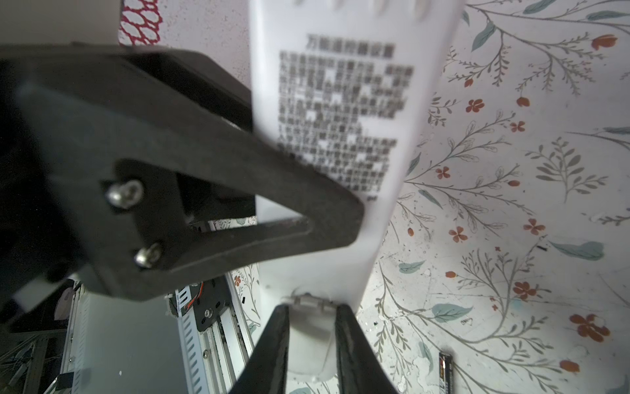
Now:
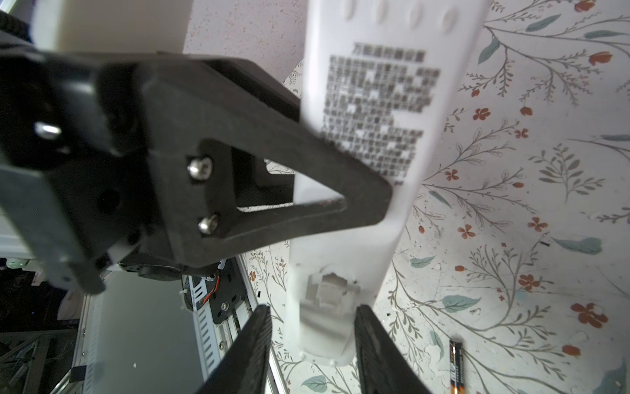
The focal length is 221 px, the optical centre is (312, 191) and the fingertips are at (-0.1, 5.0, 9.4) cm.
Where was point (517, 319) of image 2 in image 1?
[511, 330]
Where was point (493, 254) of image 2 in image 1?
[486, 260]
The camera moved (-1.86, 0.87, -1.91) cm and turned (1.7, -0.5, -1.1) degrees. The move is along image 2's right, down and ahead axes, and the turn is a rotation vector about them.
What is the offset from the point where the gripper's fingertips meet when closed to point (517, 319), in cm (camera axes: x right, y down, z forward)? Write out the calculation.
Match in image 1: (511, 330)
Lens distortion: small
Without the rotation = (511, 330) rotated by (-1.7, 0.5, 1.1) degrees = (516, 344)
Parallax in y = 344 − 319 = 25 px
Pixels from centre = 344 − 191 = 153 px
Depth = (focal length × move down − pixels from centre × move ahead) ÷ parallax = (221 × 0.87 − 153 × (-1.91)) ÷ 25 = (192.27 − (-292.23)) ÷ 25 = 484.5 ÷ 25 = 19.4 cm
Right of the camera ≈ 18.1 cm
Down from the camera ≈ 10.6 cm
From the fingertips = (right, down, depth) − fingertips = (18.1, 10.6, 19.4) − (-0.1, 5.0, 9.4) = (18.2, 5.6, 10.0) cm
Between the fingers? no
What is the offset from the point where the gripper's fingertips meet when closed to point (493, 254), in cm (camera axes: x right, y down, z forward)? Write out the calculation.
Match in image 1: (486, 260)
Lens distortion: small
Without the rotation = (486, 260) rotated by (-1.7, 0.5, 1.1) degrees = (489, 271)
Parallax in y = 271 − 254 = 17 px
Pixels from centre = 271 − 191 = 80 px
Depth = (focal length × move down − pixels from centre × move ahead) ÷ parallax = (221 × 0.87 − 80 × (-1.91)) ÷ 17 = (192.27 − (-152.8)) ÷ 17 = 345.07 ÷ 17 = 20.3 cm
Right of the camera ≈ 16.7 cm
Down from the camera ≈ 5.5 cm
From the fingertips = (right, down, depth) − fingertips = (16.7, 5.5, 20.3) − (-0.1, 5.0, 9.4) = (16.8, 0.5, 10.9) cm
Between the fingers? no
